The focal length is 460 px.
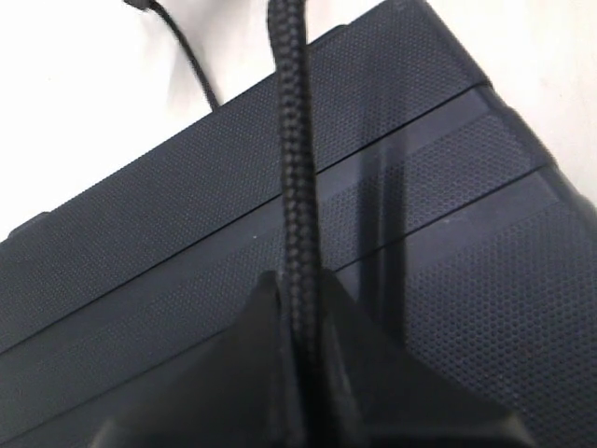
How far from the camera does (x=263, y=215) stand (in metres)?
0.177

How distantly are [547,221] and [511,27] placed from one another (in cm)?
12.5

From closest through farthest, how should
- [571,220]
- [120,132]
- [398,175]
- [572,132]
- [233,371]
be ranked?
[233,371]
[571,220]
[398,175]
[572,132]
[120,132]

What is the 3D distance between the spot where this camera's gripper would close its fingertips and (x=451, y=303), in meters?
0.050

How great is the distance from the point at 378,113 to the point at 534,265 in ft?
0.247

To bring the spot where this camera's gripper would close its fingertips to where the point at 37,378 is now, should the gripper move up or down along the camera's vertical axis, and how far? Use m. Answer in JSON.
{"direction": "down", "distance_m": 0.040}

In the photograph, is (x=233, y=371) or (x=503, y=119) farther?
(x=503, y=119)

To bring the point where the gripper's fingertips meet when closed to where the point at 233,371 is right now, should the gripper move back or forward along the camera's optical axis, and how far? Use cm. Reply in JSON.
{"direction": "back", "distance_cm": 4.9}

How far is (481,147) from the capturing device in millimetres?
154

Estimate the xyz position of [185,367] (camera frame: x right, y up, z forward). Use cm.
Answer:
(-4.0, -5.9, 16.7)

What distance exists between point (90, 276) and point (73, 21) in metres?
0.264

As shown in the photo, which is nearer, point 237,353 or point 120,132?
point 237,353

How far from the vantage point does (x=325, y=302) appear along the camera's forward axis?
9.5cm

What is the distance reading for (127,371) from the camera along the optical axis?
17.6 cm

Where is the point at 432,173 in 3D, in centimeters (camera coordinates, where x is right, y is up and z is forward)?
(4.6, 1.0, 15.7)

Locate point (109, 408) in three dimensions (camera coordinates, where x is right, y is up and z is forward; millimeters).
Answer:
(-70, -76, 173)

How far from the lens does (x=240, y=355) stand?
7.6cm

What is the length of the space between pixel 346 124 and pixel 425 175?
3.8 centimetres

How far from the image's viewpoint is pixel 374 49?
0.606 ft

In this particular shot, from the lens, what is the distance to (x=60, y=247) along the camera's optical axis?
0.215m

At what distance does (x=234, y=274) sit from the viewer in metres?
0.173

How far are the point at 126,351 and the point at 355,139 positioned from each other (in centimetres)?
12.0

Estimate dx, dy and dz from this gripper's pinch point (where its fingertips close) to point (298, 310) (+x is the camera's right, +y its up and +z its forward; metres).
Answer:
(-0.001, 0.010, -0.025)

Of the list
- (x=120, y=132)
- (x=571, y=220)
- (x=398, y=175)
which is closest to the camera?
(x=571, y=220)

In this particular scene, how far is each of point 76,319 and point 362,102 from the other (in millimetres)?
148

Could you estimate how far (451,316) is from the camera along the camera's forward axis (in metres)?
0.139

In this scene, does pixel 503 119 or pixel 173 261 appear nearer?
pixel 503 119
